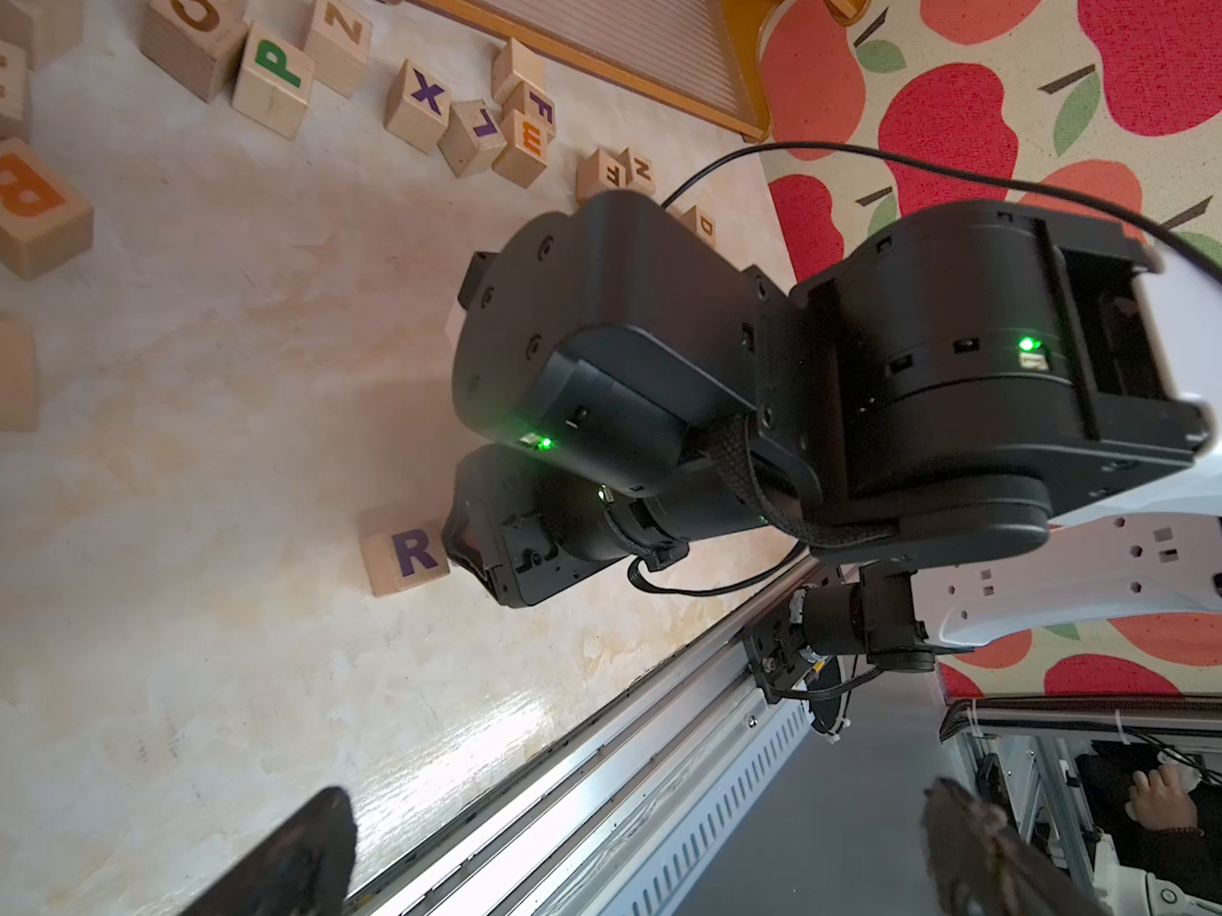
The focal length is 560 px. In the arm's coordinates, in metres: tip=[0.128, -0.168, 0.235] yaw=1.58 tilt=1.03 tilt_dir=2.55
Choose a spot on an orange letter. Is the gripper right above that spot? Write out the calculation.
Orange letter: pixel (7, 175)
Where the gripper would land: (280, 734)
Offset right in the image ≈ -0.126 m
Offset up in the image ≈ 0.183 m
Image right, in the arm's axes = (cos(yaw), sin(yaw)) = (cos(1.58), sin(1.58)) = (-0.009, 1.000)
Image up, in the arm's axes = (-sin(yaw), cos(yaw)) = (-1.000, -0.009)
Move = offset right × image right + offset up × image up = -0.126 × (-0.009, 1.000) + 0.183 × (-1.000, -0.009) = (-0.182, -0.128) m
Target = tip + move = (0.128, -0.168) + (-0.182, -0.128) = (-0.054, -0.296) m
Distance to move = √((-0.182)² + (-0.128)²) = 0.223 m
Lined up (within 0.02 m)? 0.223 ≥ 0.02, so no
